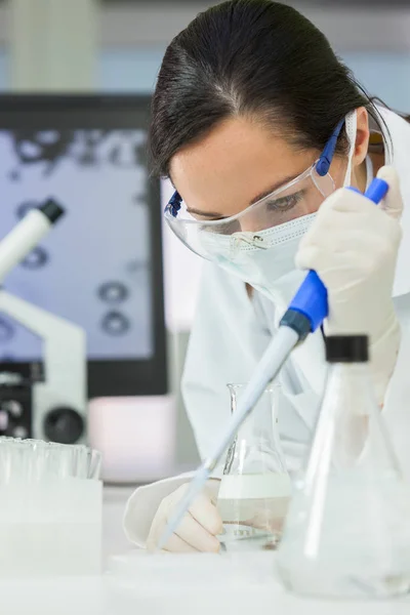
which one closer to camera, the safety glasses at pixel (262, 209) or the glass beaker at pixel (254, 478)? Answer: the glass beaker
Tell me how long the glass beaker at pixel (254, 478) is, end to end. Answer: approx. 10.1 cm
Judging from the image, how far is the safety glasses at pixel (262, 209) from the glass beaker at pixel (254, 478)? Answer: approx. 27.3 cm
